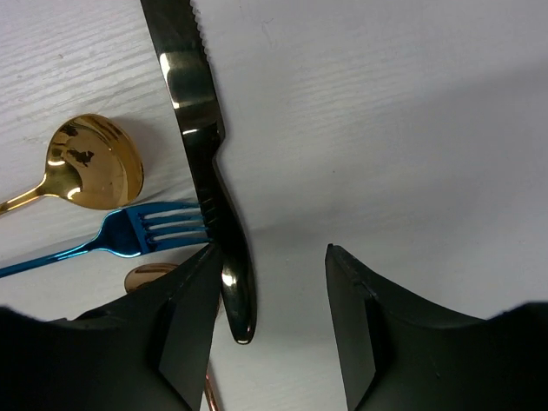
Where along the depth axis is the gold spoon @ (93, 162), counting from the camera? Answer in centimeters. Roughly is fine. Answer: 13 centimeters.
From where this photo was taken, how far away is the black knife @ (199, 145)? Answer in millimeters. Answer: 145 millimeters.
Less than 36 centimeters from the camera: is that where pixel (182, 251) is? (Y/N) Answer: Y.
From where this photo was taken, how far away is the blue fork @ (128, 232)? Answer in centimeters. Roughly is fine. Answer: 15 centimeters.
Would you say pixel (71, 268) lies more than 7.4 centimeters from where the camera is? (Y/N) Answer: Y.
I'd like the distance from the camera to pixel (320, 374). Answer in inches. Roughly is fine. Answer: 7 inches.
